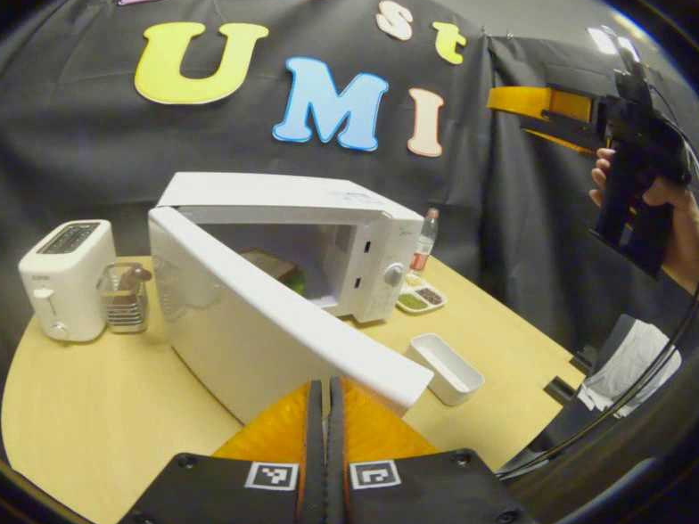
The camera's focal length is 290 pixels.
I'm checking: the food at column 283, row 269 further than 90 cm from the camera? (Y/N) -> N
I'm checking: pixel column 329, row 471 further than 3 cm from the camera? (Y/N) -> Y
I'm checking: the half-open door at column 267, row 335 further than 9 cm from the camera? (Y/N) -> Y
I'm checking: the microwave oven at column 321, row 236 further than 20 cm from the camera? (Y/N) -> Y
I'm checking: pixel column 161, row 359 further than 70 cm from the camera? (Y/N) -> N
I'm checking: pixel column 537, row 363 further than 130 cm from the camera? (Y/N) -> N
